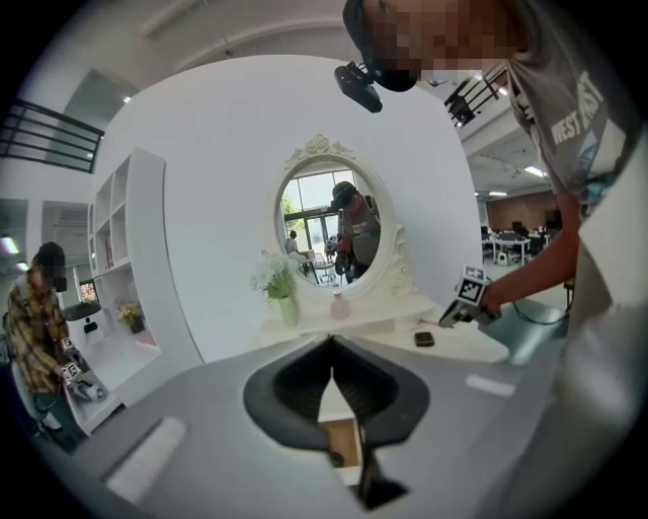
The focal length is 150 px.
the camera and pixel (290,303) more than 0.9 m apart?
1: No 2: Yes

1

Distance between pixel (280,227) and pixel (392,220) please
1: 0.50 m 2: 0.35 m 3: 0.25 m

1

Not the pixel distance, the real one: how far is pixel (414,197) from pixel (290,303)?
1: 0.77 m 2: 2.78 m 3: 1.47 m

1

Please tell me the depth of pixel (399,250) as seen from the camera.
1: 0.32 m 2: 0.65 m

2

Let me know whether pixel (303,221) is farther from the camera than 1 m.
1: No 2: Yes

1

How far does the camera sit from pixel (228,227)?
1: 1.44 m 2: 0.69 m 3: 0.33 m 4: 3.00 m

2

